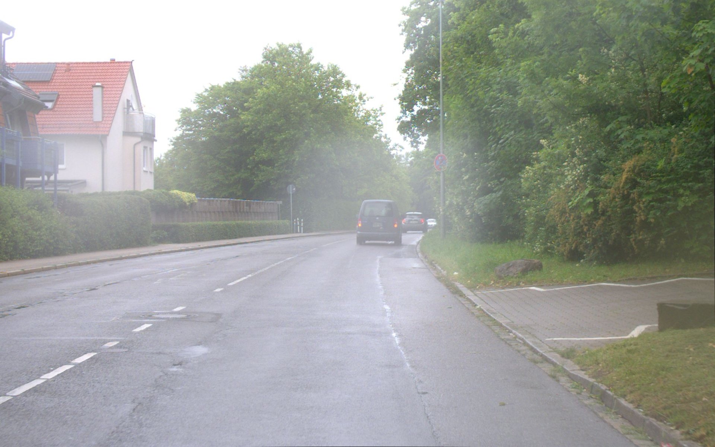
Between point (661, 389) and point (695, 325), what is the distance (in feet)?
11.9

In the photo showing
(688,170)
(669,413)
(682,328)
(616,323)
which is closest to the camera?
(669,413)

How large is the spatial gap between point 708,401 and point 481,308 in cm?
1065

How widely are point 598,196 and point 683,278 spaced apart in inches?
113

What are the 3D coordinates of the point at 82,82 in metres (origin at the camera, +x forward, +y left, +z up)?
(71.14, 15.23, 7.54)

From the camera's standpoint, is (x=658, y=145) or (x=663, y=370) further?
(x=658, y=145)

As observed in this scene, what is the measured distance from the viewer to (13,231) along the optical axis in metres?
35.2

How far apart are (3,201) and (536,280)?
728 inches

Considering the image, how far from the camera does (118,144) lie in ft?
222

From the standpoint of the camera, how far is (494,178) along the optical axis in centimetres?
3668

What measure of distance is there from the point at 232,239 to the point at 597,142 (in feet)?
132

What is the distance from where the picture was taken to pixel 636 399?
31.0 feet

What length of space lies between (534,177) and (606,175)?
26.3ft

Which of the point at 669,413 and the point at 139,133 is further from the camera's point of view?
the point at 139,133

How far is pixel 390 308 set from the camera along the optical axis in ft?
61.8

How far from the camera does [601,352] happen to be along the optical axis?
12919mm

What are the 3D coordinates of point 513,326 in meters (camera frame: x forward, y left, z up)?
(16.25, -2.02, -1.35)

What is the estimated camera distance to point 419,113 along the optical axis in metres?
69.5

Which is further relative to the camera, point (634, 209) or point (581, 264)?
point (581, 264)

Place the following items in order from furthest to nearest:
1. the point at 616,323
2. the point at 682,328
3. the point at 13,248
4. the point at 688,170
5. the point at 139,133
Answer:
1. the point at 139,133
2. the point at 13,248
3. the point at 688,170
4. the point at 616,323
5. the point at 682,328

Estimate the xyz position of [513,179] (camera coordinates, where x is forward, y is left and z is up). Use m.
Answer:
(36.37, -4.51, 1.12)

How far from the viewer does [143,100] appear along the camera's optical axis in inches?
2886

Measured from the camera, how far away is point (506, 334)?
15.6 m
